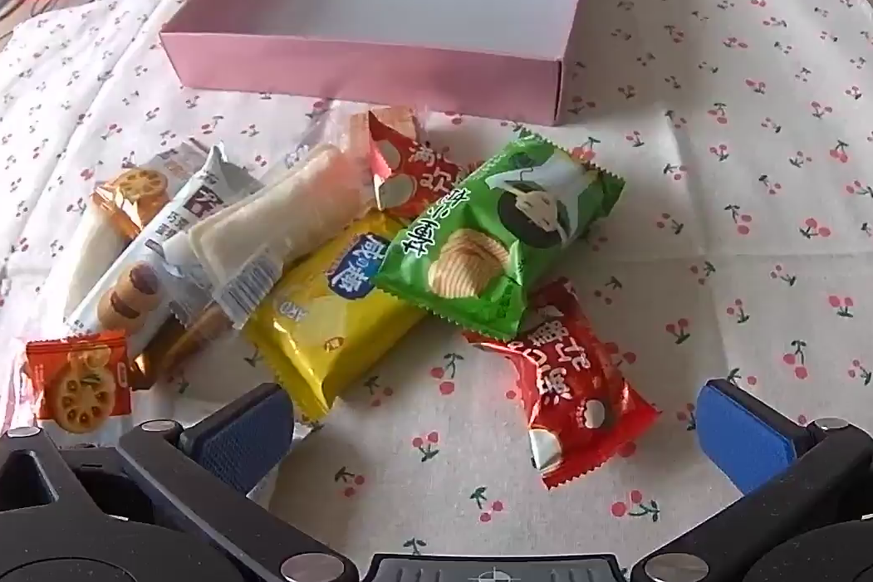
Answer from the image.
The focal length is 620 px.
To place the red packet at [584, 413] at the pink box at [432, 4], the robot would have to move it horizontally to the left in the image.
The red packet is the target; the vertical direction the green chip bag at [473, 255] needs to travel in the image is down.
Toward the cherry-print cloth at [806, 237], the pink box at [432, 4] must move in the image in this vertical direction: down.
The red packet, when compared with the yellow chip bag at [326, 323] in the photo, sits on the right.
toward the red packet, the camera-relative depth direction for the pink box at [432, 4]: closer
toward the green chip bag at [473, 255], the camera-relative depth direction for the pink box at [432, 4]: closer
